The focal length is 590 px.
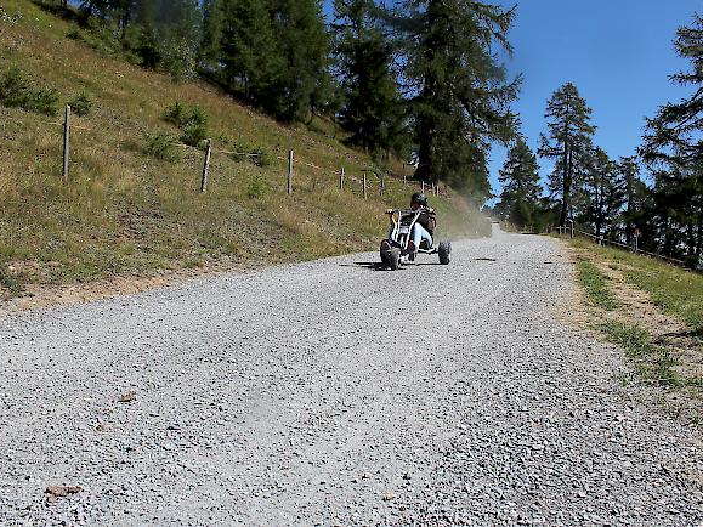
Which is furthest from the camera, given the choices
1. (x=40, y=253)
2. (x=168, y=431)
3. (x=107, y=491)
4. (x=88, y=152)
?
(x=88, y=152)

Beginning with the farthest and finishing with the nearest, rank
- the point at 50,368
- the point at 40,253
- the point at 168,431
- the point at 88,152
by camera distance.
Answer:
1. the point at 88,152
2. the point at 40,253
3. the point at 50,368
4. the point at 168,431

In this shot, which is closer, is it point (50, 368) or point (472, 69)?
point (50, 368)

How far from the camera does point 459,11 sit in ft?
106

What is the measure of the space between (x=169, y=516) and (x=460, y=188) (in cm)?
3829

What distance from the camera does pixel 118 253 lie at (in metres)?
10.1

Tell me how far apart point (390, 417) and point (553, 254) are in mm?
15672

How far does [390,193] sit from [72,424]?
2543 cm

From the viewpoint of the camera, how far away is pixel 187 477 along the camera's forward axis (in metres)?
3.11

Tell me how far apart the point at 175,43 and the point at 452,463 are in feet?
141

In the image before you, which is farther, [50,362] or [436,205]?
[436,205]

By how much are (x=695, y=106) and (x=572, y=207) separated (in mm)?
29808

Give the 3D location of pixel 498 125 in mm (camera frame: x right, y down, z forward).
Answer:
(8597, -8069, 34719)

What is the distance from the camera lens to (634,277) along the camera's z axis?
42.2ft

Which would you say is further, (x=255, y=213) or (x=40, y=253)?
(x=255, y=213)

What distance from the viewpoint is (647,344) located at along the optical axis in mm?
6121

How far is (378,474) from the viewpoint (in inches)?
128

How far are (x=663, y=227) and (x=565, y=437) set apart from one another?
37.4 meters

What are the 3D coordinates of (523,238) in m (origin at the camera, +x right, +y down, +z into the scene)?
(9.10, -1.31, 31.35)

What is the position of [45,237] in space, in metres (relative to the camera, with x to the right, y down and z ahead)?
(-4.99, -0.43, 9.54)

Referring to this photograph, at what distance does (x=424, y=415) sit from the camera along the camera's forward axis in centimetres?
410

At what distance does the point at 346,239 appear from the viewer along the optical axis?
17219mm

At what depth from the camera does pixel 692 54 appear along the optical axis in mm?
27831
